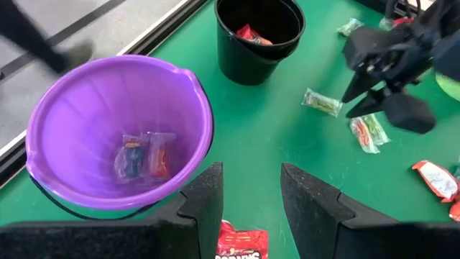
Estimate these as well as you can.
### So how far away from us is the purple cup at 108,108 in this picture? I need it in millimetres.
294 millimetres.

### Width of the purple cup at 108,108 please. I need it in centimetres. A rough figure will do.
17 centimetres.

